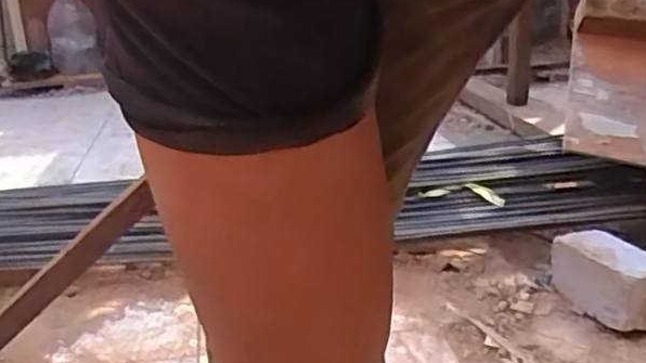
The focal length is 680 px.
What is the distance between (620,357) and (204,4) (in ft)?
3.43

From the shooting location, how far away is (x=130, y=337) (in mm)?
1171

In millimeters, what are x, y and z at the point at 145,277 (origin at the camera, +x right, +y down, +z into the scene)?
(-370, 199, 1376)

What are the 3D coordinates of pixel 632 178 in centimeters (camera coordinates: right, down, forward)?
(64.6, -0.6, 148.8)

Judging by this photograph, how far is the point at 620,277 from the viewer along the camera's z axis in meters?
1.09

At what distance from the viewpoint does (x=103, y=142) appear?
274.5cm

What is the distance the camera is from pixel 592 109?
138.5 centimetres

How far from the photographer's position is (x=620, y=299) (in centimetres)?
109.3

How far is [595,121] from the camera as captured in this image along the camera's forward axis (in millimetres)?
1372

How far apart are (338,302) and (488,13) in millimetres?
251

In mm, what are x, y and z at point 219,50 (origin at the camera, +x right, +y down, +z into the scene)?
(-31, -38, 198)

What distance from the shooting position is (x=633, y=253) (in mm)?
1139

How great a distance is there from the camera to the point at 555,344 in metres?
1.11

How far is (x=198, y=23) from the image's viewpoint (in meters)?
0.19
